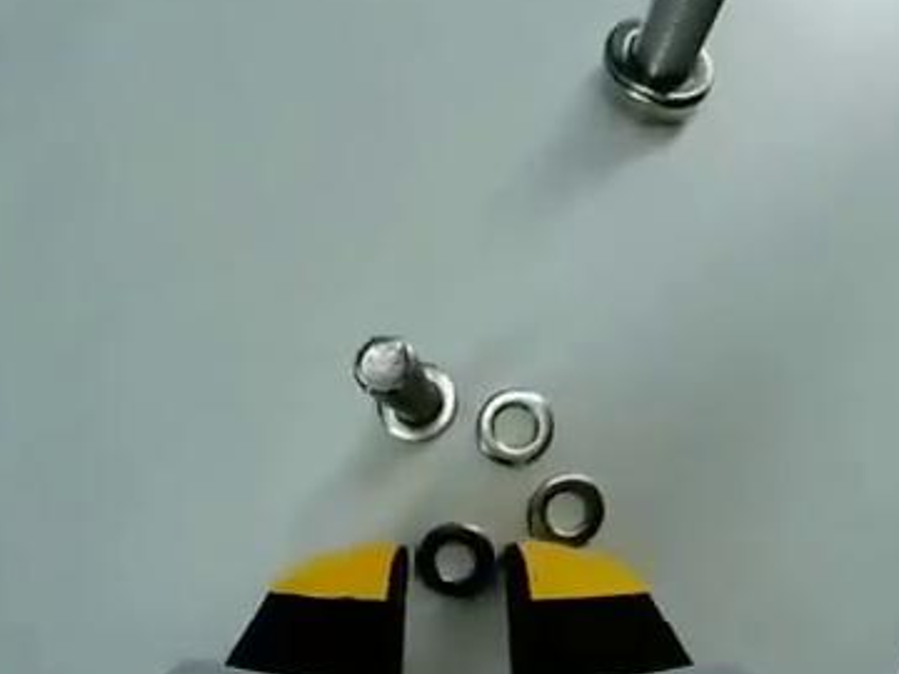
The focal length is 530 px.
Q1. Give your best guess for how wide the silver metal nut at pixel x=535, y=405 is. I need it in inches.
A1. 0.7 inches

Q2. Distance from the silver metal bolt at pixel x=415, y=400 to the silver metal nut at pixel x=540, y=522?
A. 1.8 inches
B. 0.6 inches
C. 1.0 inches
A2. A.

